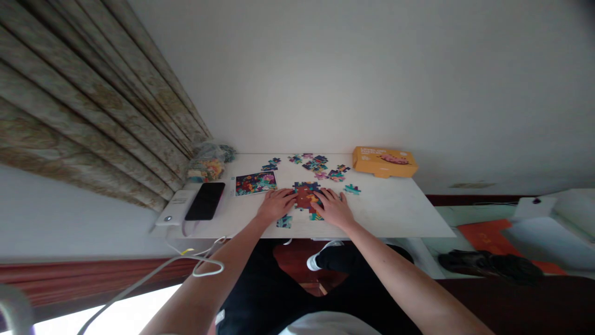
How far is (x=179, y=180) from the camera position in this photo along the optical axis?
53.4cm

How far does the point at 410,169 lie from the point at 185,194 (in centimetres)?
84.5

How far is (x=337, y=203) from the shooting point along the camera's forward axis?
46.7 cm

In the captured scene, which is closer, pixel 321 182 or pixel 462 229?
pixel 321 182

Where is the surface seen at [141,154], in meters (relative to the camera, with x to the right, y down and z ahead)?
(-0.377, -0.044, 0.356)

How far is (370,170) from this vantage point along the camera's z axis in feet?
1.940

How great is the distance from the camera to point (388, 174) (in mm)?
582

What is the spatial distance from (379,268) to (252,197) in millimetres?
425

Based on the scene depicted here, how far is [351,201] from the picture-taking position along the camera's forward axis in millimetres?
503

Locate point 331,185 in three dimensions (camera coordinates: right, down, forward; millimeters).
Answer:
(140, 90, 556)

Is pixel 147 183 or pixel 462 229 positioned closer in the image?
pixel 147 183

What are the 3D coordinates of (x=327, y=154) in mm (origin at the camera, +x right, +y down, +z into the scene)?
(154, -87, 684)

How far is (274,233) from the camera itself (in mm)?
425

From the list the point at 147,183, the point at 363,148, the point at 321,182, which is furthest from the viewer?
the point at 363,148

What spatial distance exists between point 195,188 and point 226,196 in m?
0.115

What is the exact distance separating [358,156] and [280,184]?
0.353 meters

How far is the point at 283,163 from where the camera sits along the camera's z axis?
64.5 cm

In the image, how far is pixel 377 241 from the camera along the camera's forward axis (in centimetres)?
35.2

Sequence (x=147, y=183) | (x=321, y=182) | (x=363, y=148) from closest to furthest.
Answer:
(x=147, y=183), (x=321, y=182), (x=363, y=148)

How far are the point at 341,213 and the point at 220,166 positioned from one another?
492 mm

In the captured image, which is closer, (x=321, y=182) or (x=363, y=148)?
(x=321, y=182)

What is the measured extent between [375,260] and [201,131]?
0.730 m

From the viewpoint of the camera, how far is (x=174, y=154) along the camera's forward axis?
482 mm
